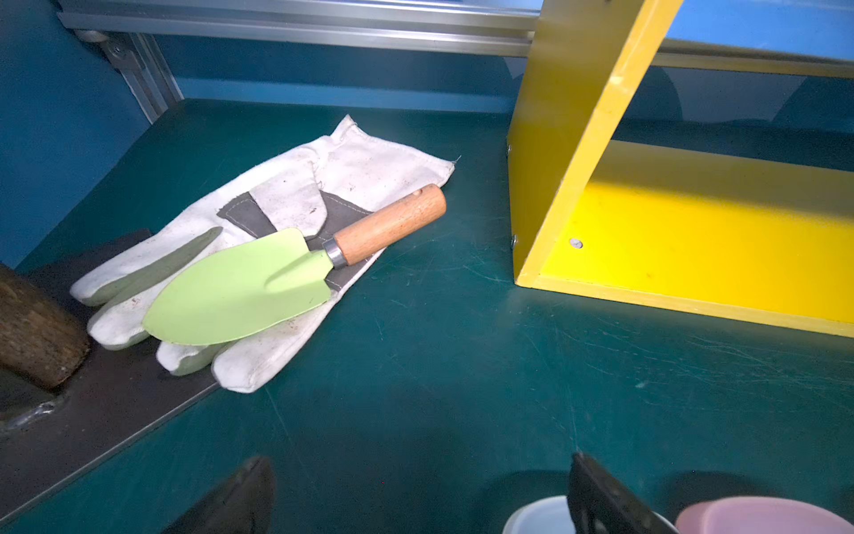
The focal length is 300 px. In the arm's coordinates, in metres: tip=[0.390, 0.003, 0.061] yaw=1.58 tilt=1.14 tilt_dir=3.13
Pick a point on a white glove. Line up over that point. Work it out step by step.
White glove: at (287, 194)
Spot straight below the gripper: (415, 488)
Gap right in the picture ≈ -0.101 m
Gap up in the picture ≈ 0.179 m
Picture right, in the arm's axes = (cos(yaw), sin(yaw)) = (cos(1.58), sin(1.58)) = (-0.009, 1.000)
Picture up, in the arm's axes = (-sin(yaw), cos(yaw)) = (-1.000, -0.009)
Move = gap right × picture right + gap up × picture up = -0.101 × (-0.009, 1.000) + 0.179 × (-1.000, -0.009) = (-0.178, -0.103) m
New position = tip + move = (0.390, 0.003) + (-0.178, -0.103) = (0.212, -0.100) m
Distance to move = √((-0.178)² + (-0.103)²) = 0.206 m
Lined up already (within 0.02 m)? 0.206 ≥ 0.02, so no
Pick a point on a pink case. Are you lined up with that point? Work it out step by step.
Pink case: at (762, 513)
Spot straight below the gripper: (415, 488)
Gap right in the picture ≈ 0.154 m
Gap up in the picture ≈ -0.010 m
Picture right, in the arm's axes = (cos(yaw), sin(yaw)) = (cos(1.58), sin(1.58)) = (-0.009, 1.000)
Picture up, in the arm's axes = (-sin(yaw), cos(yaw)) = (-1.000, -0.009)
Move = gap right × picture right + gap up × picture up = 0.154 × (-0.009, 1.000) + (-0.010) × (-1.000, -0.009) = (0.009, 0.154) m
New position = tip + move = (0.390, 0.003) + (0.009, 0.154) = (0.399, 0.157) m
Distance to move = √(0.009² + 0.154²) = 0.154 m
Lined up (within 0.02 m)? 0.154 ≥ 0.02, so no
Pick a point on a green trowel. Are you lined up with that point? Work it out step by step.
Green trowel: at (240, 286)
Spot straight below the gripper: (415, 488)
Gap right in the picture ≈ -0.109 m
Gap up in the picture ≈ 0.097 m
Picture right, in the arm's axes = (cos(yaw), sin(yaw)) = (cos(1.58), sin(1.58)) = (-0.009, 1.000)
Picture up, in the arm's axes = (-sin(yaw), cos(yaw)) = (-1.000, -0.009)
Move = gap right × picture right + gap up × picture up = -0.109 × (-0.009, 1.000) + 0.097 × (-1.000, -0.009) = (-0.096, -0.110) m
New position = tip + move = (0.390, 0.003) + (-0.096, -0.110) = (0.294, -0.107) m
Distance to move = √((-0.096)² + (-0.110)²) = 0.146 m
Lined up (within 0.02 m)? 0.146 ≥ 0.02, so no
